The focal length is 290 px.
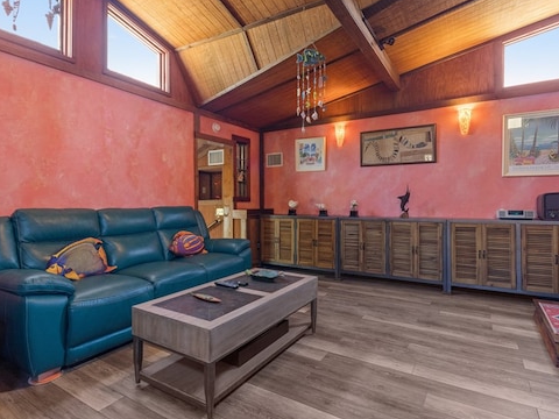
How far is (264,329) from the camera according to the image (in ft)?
6.16

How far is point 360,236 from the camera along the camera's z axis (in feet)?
13.1

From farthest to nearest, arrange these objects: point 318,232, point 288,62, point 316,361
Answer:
point 318,232 → point 288,62 → point 316,361

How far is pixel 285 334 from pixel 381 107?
3.55 m

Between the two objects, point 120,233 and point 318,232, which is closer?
point 120,233

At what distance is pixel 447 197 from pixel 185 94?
3.93 metres

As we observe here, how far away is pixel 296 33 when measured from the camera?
121 inches

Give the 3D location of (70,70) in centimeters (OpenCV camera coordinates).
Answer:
(-204, -138, 294)

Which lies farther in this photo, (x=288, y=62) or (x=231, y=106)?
(x=231, y=106)

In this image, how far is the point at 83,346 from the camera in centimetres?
204

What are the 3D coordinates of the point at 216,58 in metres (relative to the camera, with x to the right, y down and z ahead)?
(-0.80, -1.95, 3.74)

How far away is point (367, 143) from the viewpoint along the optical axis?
4424mm

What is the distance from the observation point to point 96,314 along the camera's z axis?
6.77 feet

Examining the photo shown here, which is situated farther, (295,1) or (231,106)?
(231,106)

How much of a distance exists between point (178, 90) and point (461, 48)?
3856 millimetres

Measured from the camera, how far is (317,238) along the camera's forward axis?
4.33 m

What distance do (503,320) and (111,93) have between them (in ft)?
15.2

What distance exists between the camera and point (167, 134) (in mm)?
3891

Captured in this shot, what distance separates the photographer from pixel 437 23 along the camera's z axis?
3103 millimetres

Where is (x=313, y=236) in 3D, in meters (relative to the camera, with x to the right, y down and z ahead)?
(0.54, 0.40, 4.36)

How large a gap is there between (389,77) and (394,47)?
0.36m

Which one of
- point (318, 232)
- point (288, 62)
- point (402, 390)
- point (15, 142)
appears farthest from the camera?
point (318, 232)

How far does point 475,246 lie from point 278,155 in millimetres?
3365
